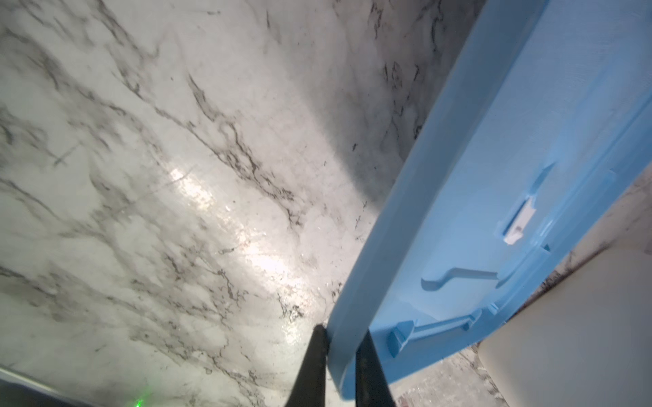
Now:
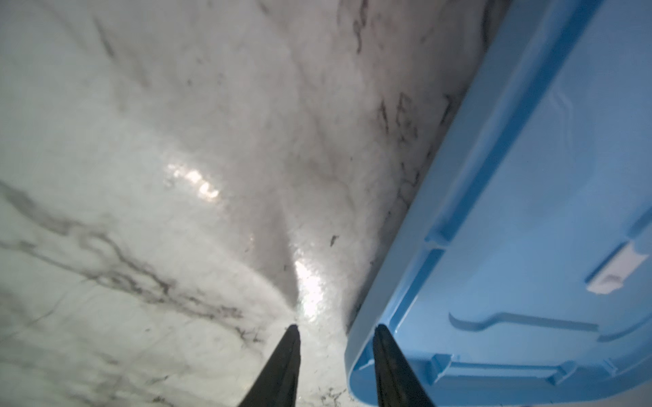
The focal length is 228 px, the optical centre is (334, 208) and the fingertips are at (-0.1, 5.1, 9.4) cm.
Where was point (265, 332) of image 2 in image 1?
[304, 217]
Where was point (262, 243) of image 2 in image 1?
[315, 143]
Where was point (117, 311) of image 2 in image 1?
[222, 182]
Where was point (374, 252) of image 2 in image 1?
[377, 159]
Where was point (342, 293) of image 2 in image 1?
[355, 190]
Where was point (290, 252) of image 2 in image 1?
[329, 152]
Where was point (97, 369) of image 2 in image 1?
[192, 233]
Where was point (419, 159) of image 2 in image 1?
[403, 100]
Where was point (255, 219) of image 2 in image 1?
[314, 125]
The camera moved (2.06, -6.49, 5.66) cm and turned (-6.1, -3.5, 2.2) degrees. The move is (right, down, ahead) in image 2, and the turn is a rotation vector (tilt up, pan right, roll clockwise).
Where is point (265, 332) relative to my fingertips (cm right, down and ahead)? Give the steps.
Same point in image 1: (304, 217)
Lens distortion: small
With the camera's turn undone = (304, 217) rotated by (6.1, 3.5, -2.2) degrees = (318, 194)
Shift in y = 194 - 332 = -138 px
Pixels from centre = 194 - 208 = -14 px
Depth = (focal length · move down - pixels from centre · move ahead) / shift = (228 · (-6.49) - (-14) · 5.66) / (-138) = (-1479.72 - (-79.24)) / (-138) = -1400.48 / (-138) = 10.1 cm
Right of the camera ≈ -3.1 cm
Down from the camera ≈ 5.2 cm
Offset = (right, down, depth) - fingertips = (-3.1, 5.2, 10.1) - (-0.1, 5.1, 9.4) = (-3.0, 0.1, 0.7) cm
Between the fingers? maybe
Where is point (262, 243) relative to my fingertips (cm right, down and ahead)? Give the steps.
Same point in image 1: (315, 143)
Lens distortion: small
With the camera's turn undone = (315, 143) rotated by (6.1, 3.5, -2.2) degrees = (325, 117)
Shift in y = 117 - 243 = -126 px
Pixels from centre = 117 - 208 = -91 px
Depth = (focal length · move down - pixels from centre · move ahead) / shift = (228 · (-6.49) - (-91) · 5.66) / (-126) = (-1479.72 - (-515.06)) / (-126) = -964.66 / (-126) = 7.7 cm
Right of the camera = (x - centre x) · depth / focal length = (262 - 334) · 7.7 / 228 = -2.4 cm
Down from the camera = (y - centre y) · depth / focal length = (243 - 208) · 7.7 / 228 = 1.2 cm
Offset = (right, down, depth) - fingertips = (-2.4, 1.2, 7.7) - (-0.1, 5.1, 9.4) = (-2.3, -3.9, -1.7) cm
Between the fingers? no
